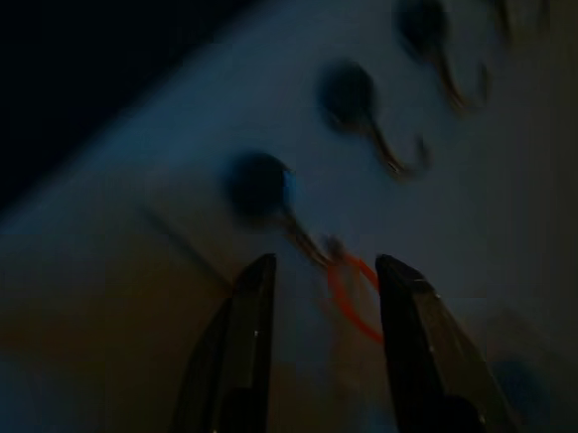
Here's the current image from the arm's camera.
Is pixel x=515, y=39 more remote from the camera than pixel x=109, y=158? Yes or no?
Yes
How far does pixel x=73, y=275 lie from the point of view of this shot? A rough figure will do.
Roughly 9 centimeters
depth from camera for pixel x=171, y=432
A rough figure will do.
Roughly 7 centimeters
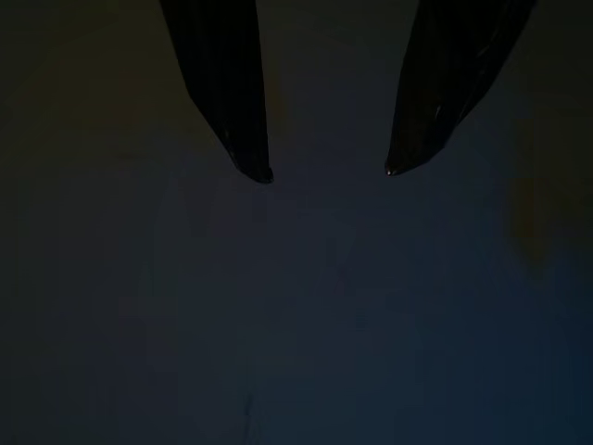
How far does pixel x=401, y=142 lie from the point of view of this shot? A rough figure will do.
Roughly 10 centimeters
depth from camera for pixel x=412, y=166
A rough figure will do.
Roughly 10 centimeters
